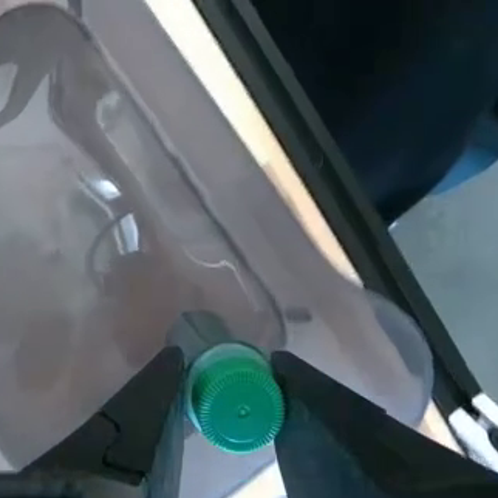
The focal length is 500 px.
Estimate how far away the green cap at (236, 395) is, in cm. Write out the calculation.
Real size ~ 1.9 cm
Opposite edges: (236, 344), (236, 452)
Size in the image = 452 - 344 = 108 px
Distance from the camera = focal length * real size / size in the image = 500 * 1.9 / 108 = 8.8 cm
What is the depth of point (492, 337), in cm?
107.9
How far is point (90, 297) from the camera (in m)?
0.20
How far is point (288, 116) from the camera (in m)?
0.20
